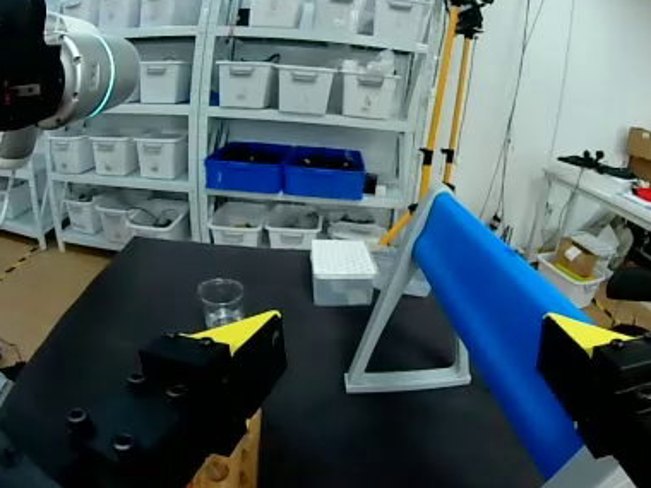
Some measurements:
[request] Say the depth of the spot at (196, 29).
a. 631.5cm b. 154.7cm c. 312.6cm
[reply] b. 154.7cm
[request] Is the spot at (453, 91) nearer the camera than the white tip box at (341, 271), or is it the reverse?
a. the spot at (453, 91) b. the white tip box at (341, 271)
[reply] b. the white tip box at (341, 271)
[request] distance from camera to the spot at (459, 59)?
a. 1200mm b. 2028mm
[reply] b. 2028mm
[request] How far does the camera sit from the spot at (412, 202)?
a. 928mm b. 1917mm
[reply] b. 1917mm
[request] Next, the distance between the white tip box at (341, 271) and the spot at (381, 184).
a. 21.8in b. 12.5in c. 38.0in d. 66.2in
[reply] d. 66.2in
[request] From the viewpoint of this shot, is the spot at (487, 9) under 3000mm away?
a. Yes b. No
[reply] a. Yes
